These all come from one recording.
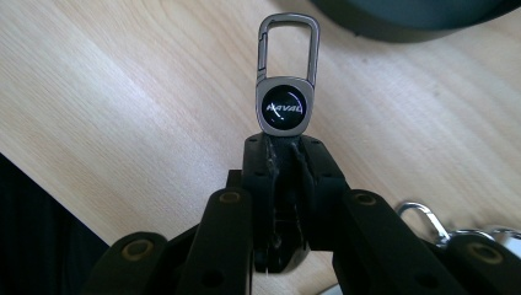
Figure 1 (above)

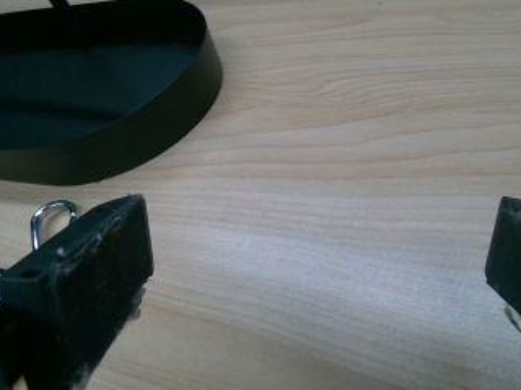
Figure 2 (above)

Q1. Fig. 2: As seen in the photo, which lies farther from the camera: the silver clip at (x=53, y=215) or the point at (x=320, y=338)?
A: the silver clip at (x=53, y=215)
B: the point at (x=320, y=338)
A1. A

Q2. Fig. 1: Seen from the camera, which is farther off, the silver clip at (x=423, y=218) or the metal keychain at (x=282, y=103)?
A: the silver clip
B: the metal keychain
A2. A

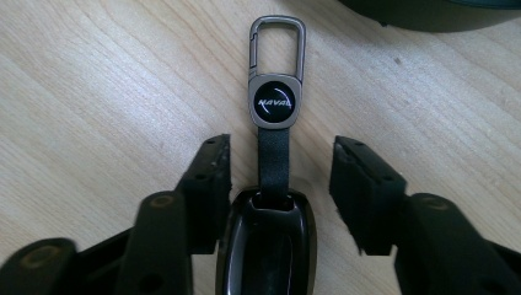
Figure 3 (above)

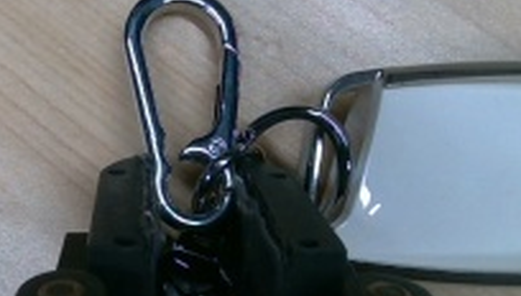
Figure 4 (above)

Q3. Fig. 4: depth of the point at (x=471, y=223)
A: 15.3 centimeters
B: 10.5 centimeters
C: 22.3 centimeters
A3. B

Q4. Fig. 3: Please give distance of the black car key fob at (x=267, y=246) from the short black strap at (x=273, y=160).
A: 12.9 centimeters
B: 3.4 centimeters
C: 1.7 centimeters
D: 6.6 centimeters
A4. B

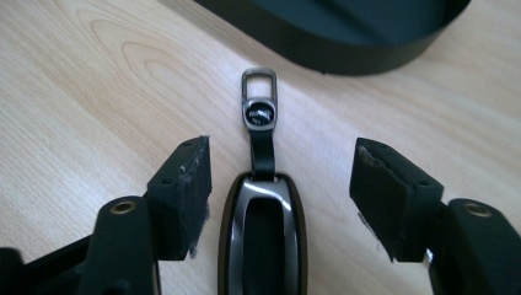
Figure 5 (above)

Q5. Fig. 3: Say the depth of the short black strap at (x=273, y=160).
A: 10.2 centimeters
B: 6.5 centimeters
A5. A

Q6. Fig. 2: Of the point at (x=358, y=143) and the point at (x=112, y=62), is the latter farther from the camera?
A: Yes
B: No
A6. A

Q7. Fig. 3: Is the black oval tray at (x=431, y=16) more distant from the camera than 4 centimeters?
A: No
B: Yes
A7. B

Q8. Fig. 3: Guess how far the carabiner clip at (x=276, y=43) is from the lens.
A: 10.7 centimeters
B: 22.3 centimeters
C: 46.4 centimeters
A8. A

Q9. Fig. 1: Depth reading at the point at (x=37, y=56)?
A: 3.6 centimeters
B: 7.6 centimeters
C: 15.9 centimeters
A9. C

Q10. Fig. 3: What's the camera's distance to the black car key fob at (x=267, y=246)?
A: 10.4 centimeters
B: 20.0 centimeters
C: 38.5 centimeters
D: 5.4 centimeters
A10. A

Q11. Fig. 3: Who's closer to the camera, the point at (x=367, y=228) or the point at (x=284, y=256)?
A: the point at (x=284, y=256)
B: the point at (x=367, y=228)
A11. B

